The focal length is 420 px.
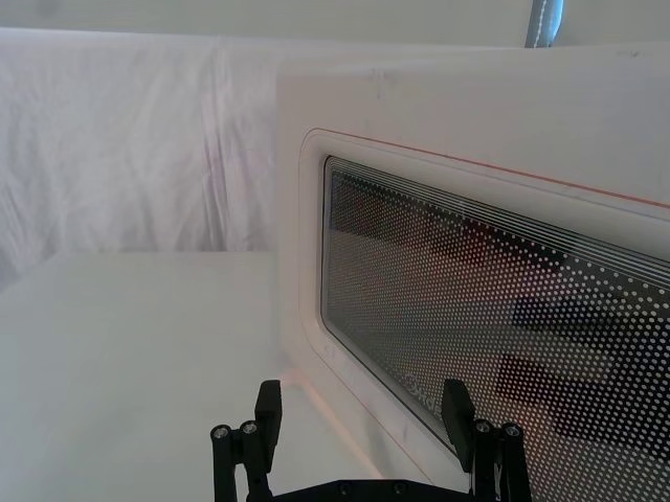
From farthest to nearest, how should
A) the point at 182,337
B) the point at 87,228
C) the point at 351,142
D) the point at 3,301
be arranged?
the point at 87,228, the point at 3,301, the point at 182,337, the point at 351,142

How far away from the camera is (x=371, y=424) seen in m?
0.272

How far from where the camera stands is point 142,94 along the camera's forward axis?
2.009 ft

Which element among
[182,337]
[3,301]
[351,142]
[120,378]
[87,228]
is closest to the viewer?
[351,142]

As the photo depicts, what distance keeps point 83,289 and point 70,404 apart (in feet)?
0.723

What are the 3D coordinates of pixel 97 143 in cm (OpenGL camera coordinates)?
(-36.8, 16.6, -63.2)

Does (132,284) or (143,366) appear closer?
(143,366)

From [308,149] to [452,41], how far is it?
0.724 m

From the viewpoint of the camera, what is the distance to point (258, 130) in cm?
64.2

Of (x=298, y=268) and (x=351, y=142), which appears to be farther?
(x=298, y=268)

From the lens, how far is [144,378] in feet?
1.219

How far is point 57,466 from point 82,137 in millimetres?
510

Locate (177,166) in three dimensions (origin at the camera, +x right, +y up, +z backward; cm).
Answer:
(-25.3, 13.4, -65.3)

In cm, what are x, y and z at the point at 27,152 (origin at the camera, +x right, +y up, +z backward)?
(-47.4, 15.3, -62.8)

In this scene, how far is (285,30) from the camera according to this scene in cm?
81.2

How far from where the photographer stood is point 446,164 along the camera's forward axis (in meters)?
0.183

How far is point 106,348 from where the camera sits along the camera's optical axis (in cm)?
40.9

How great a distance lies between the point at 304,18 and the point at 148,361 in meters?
0.709

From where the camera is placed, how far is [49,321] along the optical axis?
0.448 metres

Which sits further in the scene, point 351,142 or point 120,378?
point 120,378

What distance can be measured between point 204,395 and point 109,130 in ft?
1.555

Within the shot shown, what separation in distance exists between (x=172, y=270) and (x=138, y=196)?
0.167 meters

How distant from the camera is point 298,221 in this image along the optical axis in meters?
0.310
